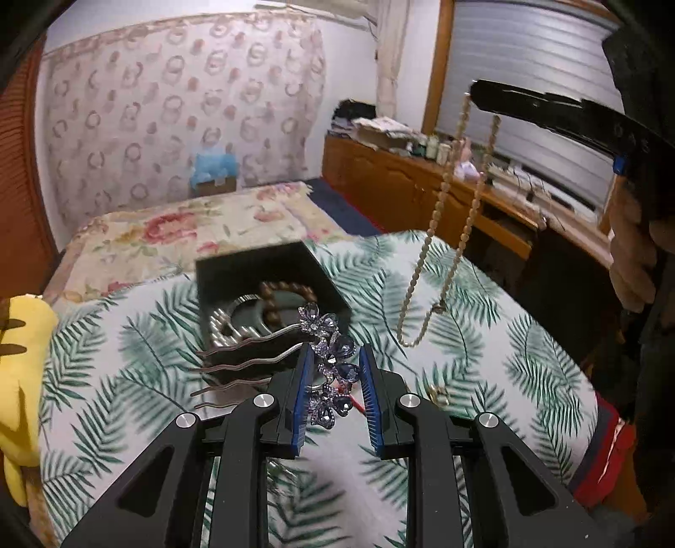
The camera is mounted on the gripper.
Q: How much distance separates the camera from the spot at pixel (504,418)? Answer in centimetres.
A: That's 20.6 centimetres.
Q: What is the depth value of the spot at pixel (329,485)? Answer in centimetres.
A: The depth is 15.5 centimetres.
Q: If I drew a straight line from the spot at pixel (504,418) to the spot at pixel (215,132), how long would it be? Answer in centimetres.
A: Looks like 217.2 centimetres.
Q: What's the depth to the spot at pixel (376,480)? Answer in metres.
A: Close to 0.161 metres.
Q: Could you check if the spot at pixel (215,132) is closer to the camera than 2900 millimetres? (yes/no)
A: Yes.
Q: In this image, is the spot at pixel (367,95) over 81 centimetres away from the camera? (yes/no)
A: Yes.
